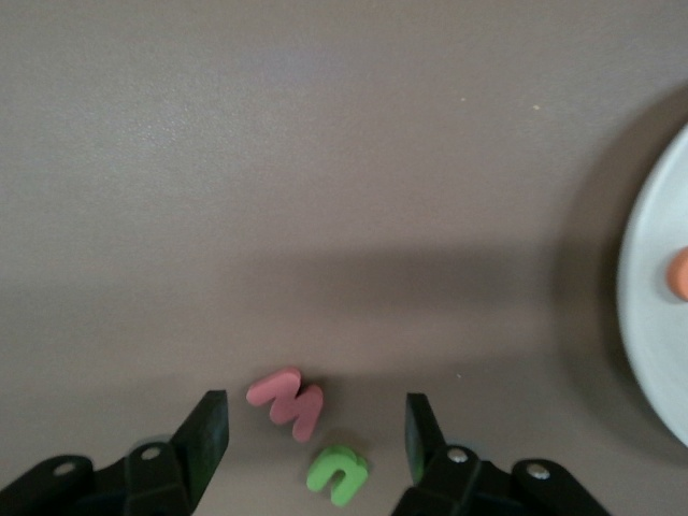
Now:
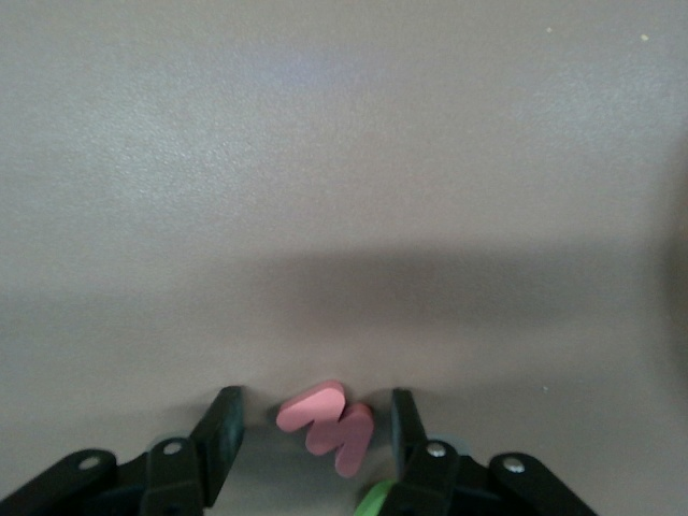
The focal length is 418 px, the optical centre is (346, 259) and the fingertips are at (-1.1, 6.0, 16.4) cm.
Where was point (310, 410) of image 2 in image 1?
[273, 389]
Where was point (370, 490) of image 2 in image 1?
[321, 453]
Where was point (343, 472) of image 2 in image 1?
[299, 438]
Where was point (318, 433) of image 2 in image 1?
[279, 407]
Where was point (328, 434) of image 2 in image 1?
[287, 408]
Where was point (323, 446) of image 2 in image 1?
[282, 417]
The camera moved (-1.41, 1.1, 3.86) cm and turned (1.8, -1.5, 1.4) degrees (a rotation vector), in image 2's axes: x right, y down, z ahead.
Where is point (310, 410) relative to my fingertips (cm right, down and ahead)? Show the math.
Same point in image 1: (273, 389)
Lens distortion: small
Without the rotation = (273, 389) rotated by (-1.8, 1.5, -1.4) degrees = (287, 405)
Parallax in x = 287 − 310 = -23 px
Pixels from centre = 287 − 346 = -59 px
Depth = (focal length × move right − pixels from centre × move ahead) ÷ parallax = (418 × (-1.41) − (-59) × 3.86) ÷ (-23) = (-589.38 − (-227.74)) ÷ (-23) = -361.64 ÷ (-23) = 15.7 cm
Right of the camera = (x − centre x) × depth ÷ focal length = (310 − 346) × 15.7 ÷ 418 = -1.4 cm
Down from the camera = (y − centre y) × depth ÷ focal length = (410 − 259) × 15.7 ÷ 418 = 5.7 cm
Offset = (right, down, depth) − fingertips = (-1.4, 5.7, 15.7) − (-1.1, 6.0, 16.4) = (-0.3, -0.3, -0.7) cm
Is that point where the fingertips would close? yes
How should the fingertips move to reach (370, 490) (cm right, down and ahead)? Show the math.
Same point in image 1: (321, 453)
Lens distortion: small
Without the rotation = (321, 453) rotated by (-1.8, 1.5, -1.4) degrees = (337, 469)
Parallax in x = 337 − 370 = -33 px
Pixels from centre = 337 − 346 = -9 px
Depth = (focal length × move right − pixels from centre × move ahead) ÷ parallax = (418 × (-1.41) − (-9) × 3.86) ÷ (-33) = (-589.38 − (-34.74)) ÷ (-33) = -554.64 ÷ (-33) = 16.8 cm
Right of the camera = (x − centre x) × depth ÷ focal length = (370 − 346) × 16.8 ÷ 418 = 1.0 cm
Down from the camera = (y − centre y) × depth ÷ focal length = (490 − 259) × 16.8 ÷ 418 = 9.3 cm
Offset = (right, down, depth) − fingertips = (1.0, 9.3, 16.8) − (-1.1, 6.0, 16.4) = (2.1, 3.3, 0.4) cm
Is that point where the fingertips would close? no
